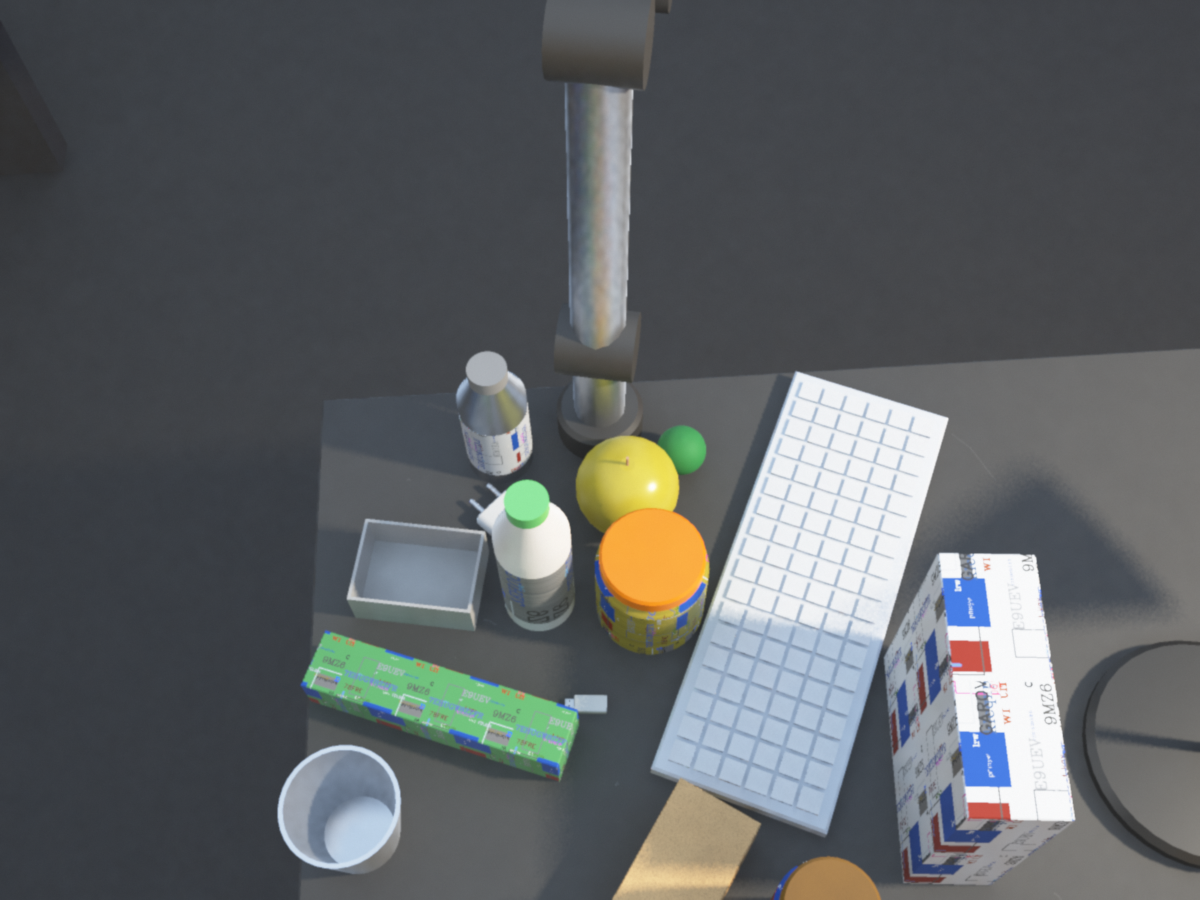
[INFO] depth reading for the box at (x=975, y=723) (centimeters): 75.9
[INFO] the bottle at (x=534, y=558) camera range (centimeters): 88.5
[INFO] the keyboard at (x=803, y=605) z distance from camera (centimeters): 98.5
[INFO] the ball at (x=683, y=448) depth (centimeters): 102.5
